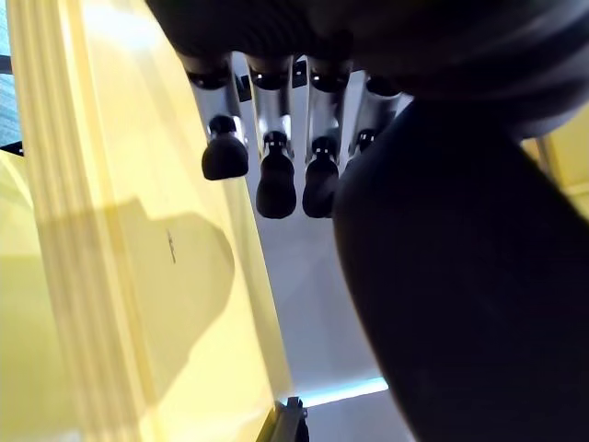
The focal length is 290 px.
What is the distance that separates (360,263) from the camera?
78 mm

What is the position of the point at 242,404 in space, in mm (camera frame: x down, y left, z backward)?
(155, 55, -271)

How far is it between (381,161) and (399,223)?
1.8cm

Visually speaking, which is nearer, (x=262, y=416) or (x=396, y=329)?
(x=396, y=329)

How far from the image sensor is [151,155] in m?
0.20

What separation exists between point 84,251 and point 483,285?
16.0 cm

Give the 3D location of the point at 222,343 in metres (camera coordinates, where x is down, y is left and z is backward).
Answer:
(0.091, 0.069, -0.251)

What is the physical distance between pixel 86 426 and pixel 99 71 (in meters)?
0.18

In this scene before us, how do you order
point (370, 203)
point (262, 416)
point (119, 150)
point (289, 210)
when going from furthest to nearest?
point (262, 416) > point (119, 150) > point (289, 210) > point (370, 203)

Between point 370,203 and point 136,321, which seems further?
point 136,321

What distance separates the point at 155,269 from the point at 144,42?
17.5cm

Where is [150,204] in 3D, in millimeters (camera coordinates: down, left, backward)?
(-22, 96, -184)

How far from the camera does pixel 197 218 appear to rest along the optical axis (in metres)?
0.26

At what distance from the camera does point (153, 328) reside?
0.16m

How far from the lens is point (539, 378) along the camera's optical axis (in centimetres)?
5.4

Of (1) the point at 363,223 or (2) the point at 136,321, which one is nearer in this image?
(1) the point at 363,223

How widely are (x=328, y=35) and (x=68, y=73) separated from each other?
14.7 centimetres

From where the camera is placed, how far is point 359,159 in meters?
0.09

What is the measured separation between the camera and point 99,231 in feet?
0.46

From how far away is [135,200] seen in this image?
169 mm

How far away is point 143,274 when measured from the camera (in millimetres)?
162

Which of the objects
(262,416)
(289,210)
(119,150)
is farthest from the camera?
(262,416)

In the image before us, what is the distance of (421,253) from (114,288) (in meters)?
0.14
